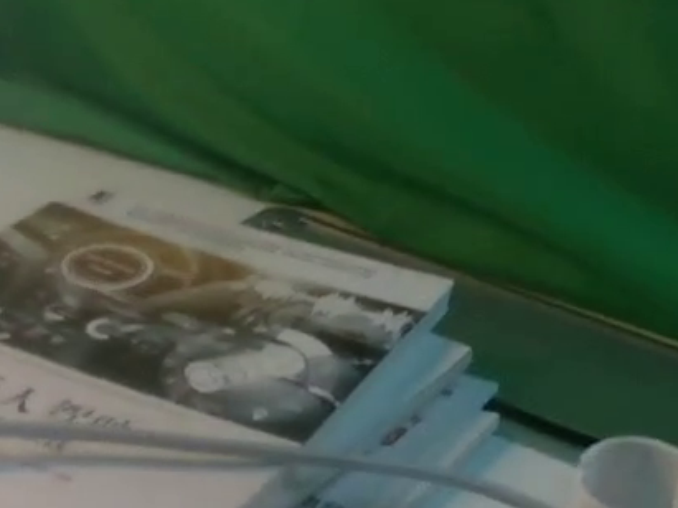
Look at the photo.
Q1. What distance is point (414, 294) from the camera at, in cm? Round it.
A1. 66 cm

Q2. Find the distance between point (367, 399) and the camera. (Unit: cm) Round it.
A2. 60 cm

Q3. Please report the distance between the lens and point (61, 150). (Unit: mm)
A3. 880 mm

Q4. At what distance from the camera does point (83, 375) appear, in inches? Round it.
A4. 23 in

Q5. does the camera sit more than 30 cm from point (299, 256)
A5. yes

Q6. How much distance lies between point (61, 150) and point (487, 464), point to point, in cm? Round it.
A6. 37 cm

